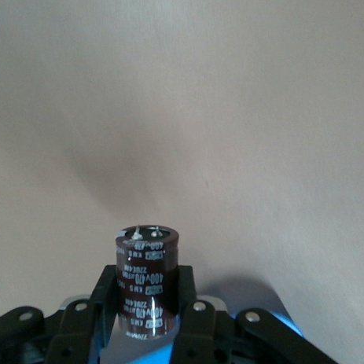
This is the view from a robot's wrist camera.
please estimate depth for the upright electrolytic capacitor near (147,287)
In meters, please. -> 0.133m
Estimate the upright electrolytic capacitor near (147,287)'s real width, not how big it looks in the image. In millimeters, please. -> 27mm
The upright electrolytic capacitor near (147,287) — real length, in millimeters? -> 50mm
